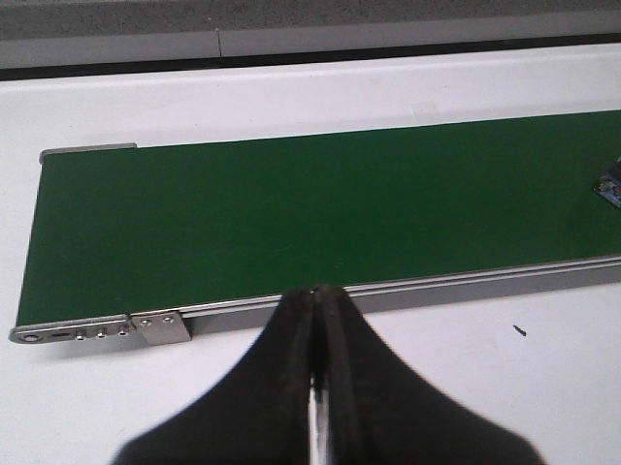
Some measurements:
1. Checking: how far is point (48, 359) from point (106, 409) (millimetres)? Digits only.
65
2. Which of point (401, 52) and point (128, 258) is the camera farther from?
point (401, 52)
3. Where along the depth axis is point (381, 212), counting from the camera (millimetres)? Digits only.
393
